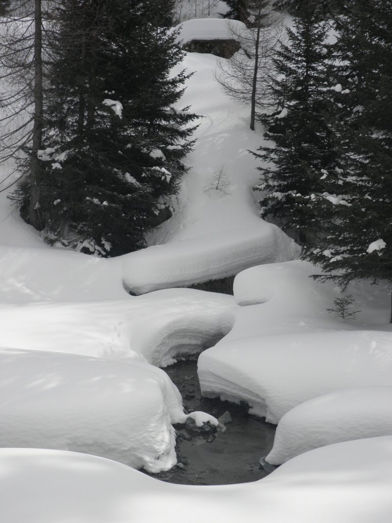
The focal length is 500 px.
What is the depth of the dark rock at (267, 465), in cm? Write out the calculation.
Endpoints: (259, 460), (274, 470)
True size: about 23.2 cm
Size in the image = sqrt((274 - 259)^2 + (470 - 460)^2) = 18 px
Depth = focal length * true size / size in the image = 500 * 23.2 / 18 = 644.4 cm
